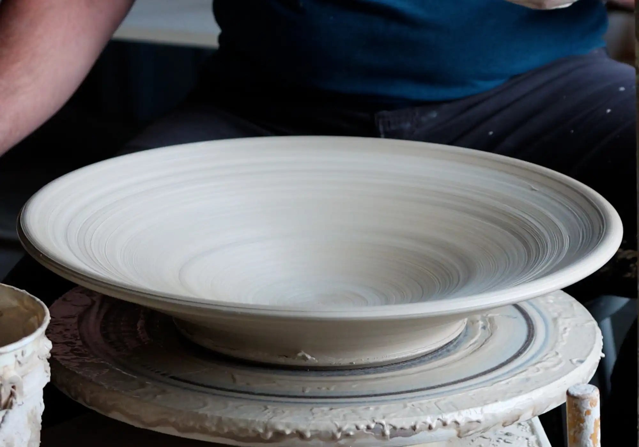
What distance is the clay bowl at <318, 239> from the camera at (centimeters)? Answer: 86.9 centimeters.
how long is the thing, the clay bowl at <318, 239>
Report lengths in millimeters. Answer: 420 millimeters.
